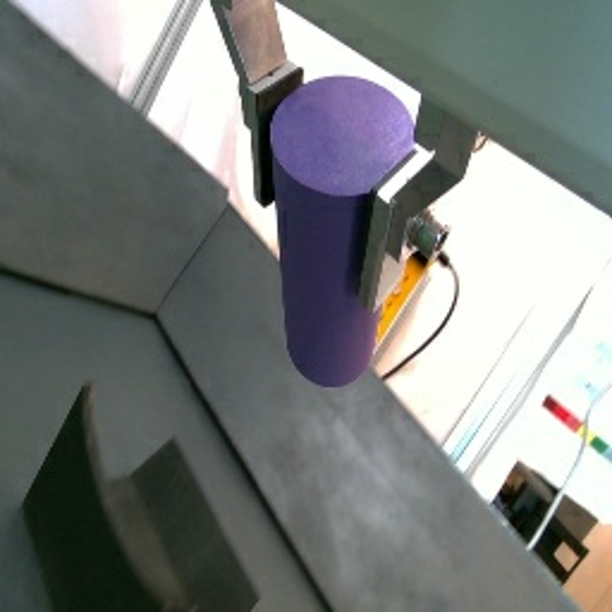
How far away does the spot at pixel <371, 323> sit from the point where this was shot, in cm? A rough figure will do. Around 16 centimeters.
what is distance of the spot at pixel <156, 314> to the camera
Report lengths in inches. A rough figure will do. Around 21 inches.
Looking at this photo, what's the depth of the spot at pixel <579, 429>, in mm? Around 502 millimeters.
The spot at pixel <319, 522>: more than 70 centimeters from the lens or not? Nope.
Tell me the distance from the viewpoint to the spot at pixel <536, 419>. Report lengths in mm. Around 494 millimeters.
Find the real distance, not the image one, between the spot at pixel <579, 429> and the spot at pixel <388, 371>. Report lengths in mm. Around 260 millimeters.
